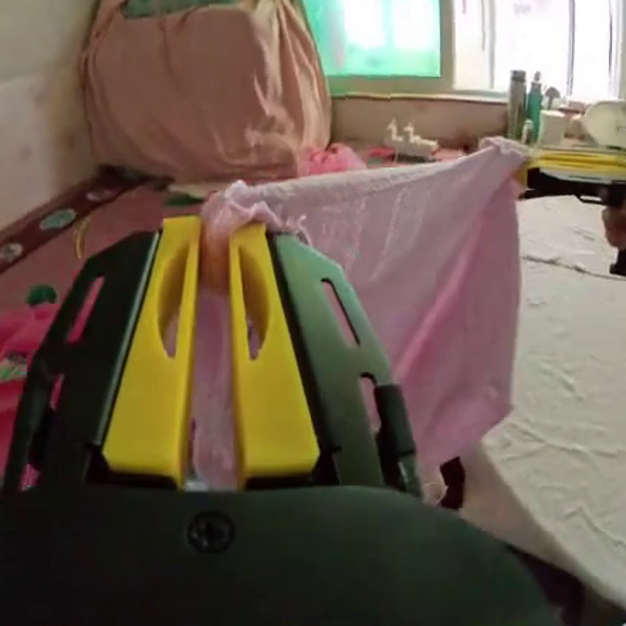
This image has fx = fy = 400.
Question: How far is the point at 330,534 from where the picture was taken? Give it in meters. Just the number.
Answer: 0.056

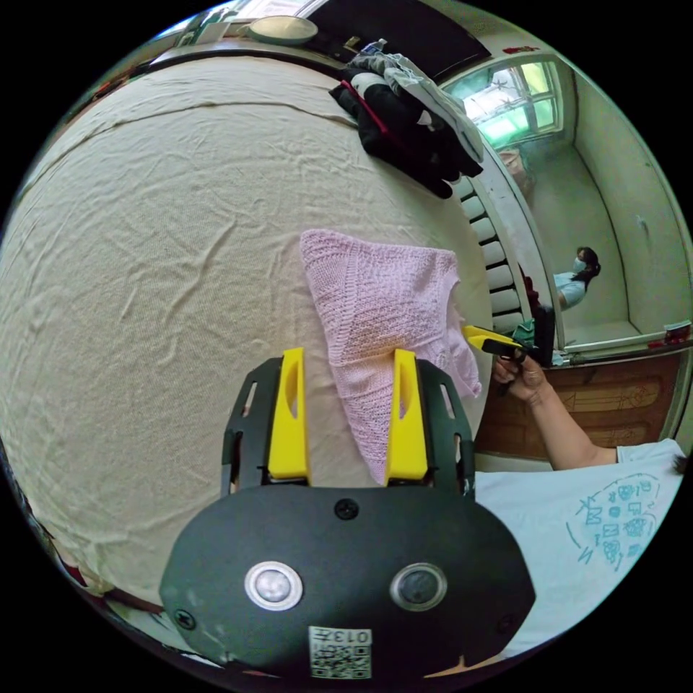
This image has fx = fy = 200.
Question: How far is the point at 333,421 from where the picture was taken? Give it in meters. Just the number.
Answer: 0.181

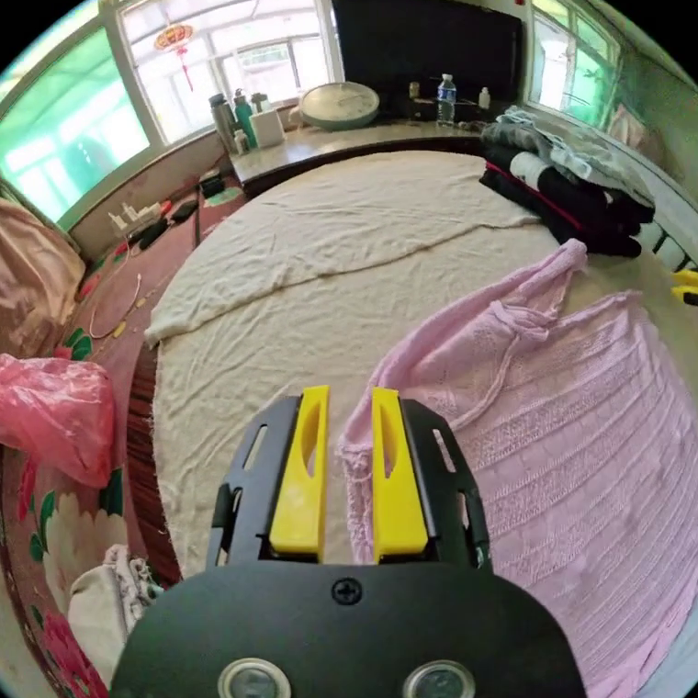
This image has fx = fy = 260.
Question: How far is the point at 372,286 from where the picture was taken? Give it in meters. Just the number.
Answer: 0.348

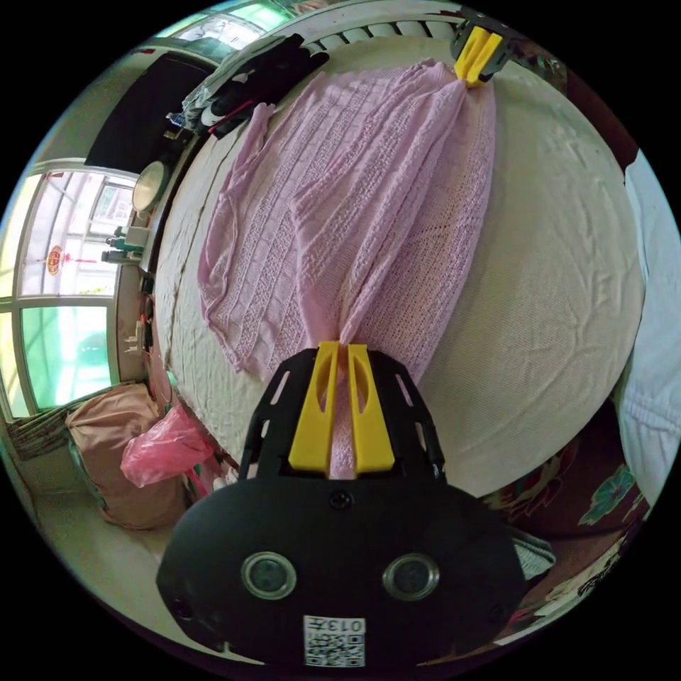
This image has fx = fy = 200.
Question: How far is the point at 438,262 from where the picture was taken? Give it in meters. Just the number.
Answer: 0.137

